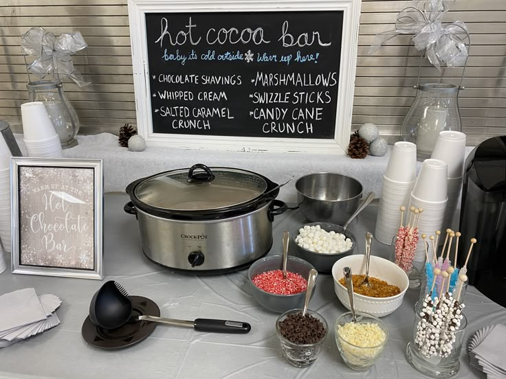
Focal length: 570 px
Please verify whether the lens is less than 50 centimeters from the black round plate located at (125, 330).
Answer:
No.
